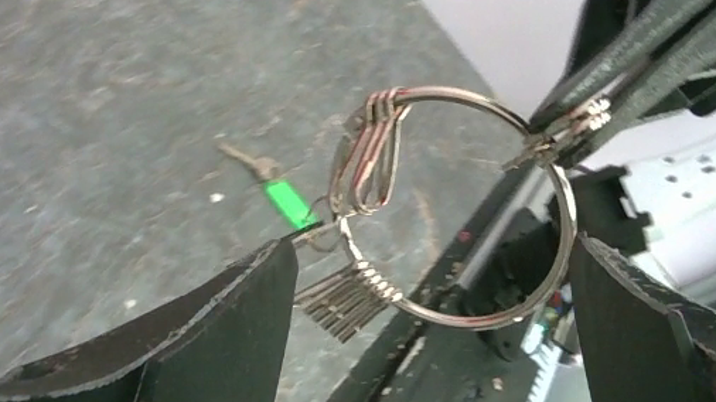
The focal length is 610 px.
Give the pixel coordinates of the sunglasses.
not in view
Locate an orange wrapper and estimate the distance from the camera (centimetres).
not in frame
